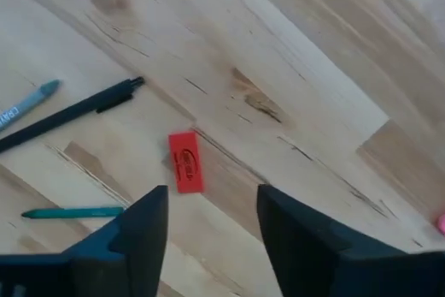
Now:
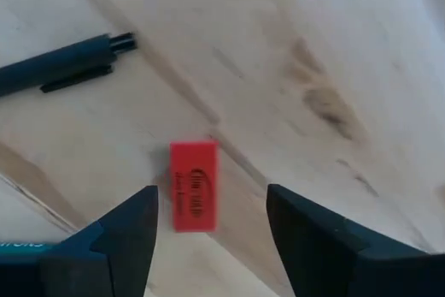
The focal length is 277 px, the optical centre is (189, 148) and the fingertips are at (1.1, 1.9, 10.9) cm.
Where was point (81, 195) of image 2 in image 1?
[122, 175]
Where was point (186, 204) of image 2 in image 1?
[183, 172]
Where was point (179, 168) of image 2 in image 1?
[175, 149]
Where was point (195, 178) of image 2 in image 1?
[185, 154]
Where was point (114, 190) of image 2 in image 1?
[140, 169]
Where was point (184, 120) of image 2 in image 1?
[175, 121]
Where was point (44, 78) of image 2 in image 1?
[98, 105]
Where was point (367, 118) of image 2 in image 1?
[288, 108]
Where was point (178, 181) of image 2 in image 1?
[175, 157]
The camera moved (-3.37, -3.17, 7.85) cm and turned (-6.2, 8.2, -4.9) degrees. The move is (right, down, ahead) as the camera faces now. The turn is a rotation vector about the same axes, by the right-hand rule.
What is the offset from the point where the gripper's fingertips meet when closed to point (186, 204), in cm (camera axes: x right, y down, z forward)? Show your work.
In image 1: (183, 172)
Lens distortion: small
Corrected for the turn = (183, 172) rotated by (6.2, -8.2, 4.9) degrees = (142, 140)
Disparity in y = 140 - 204 = -64 px
Pixels from centre = 140 - 148 = -8 px
Depth = (focal length * move down - pixels from centre * move ahead) / disparity = (277 * (-3.17) - (-8) * 7.85) / (-64) = (-878.09 - (-62.8)) / (-64) = -815.29 / (-64) = 12.7 cm
Right of the camera = (x - centre x) * depth / focal length = (186 - 189) * 12.7 / 277 = -0.1 cm
Down from the camera = (y - centre y) * depth / focal length = (204 - 148) * 12.7 / 277 = 2.6 cm
Offset = (right, down, depth) - fingertips = (-0.1, 2.6, 12.7) - (1.1, 1.9, 10.9) = (-1.2, 0.7, 1.8) cm
If I closed now, would that point be between the fingertips? maybe
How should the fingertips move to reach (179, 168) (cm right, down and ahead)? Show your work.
In image 1: (175, 149)
Lens distortion: small
Corrected for the turn = (175, 149) rotated by (6.2, -8.2, 4.9) degrees = (136, 116)
Disparity in y = 116 - 168 = -52 px
Pixels from centre = 116 - 148 = -32 px
Depth = (focal length * move down - pixels from centre * move ahead) / disparity = (277 * (-3.17) - (-32) * 7.85) / (-52) = (-878.09 - (-251.2)) / (-52) = -626.89 / (-52) = 12.1 cm
Right of the camera = (x - centre x) * depth / focal length = (179 - 189) * 12.1 / 277 = -0.4 cm
Down from the camera = (y - centre y) * depth / focal length = (168 - 148) * 12.1 / 277 = 0.9 cm
Offset = (right, down, depth) - fingertips = (-0.4, 0.9, 12.1) - (1.1, 1.9, 10.9) = (-1.5, -1.0, 1.2) cm
If I closed now, would that point be between the fingertips? maybe
